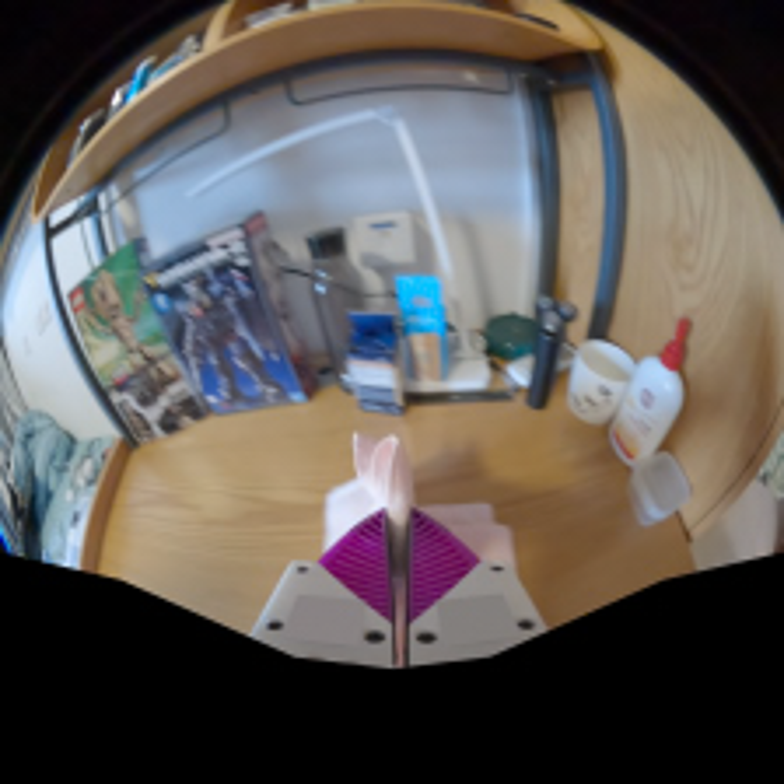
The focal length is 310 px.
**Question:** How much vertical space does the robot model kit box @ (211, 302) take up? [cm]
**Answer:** 29.1 centimetres.

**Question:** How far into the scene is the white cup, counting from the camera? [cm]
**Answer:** 33.3 centimetres.

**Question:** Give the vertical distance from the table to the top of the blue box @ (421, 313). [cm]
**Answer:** 18.2 centimetres.

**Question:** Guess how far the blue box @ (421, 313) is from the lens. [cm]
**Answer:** 38.8 centimetres.

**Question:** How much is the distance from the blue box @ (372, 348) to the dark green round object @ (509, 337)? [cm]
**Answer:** 25.5 centimetres.

